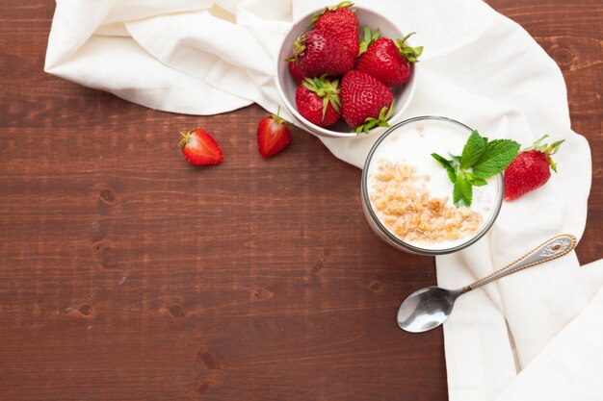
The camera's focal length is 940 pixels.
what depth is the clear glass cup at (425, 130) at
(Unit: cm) 61.2 centimeters
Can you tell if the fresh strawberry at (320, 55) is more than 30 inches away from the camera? no
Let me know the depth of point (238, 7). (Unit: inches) 25.9 inches
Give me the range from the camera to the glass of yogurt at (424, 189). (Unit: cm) 59.7 centimeters
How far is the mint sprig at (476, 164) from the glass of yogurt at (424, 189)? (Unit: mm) 37 millimeters
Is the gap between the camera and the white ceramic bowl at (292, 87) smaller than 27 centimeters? no
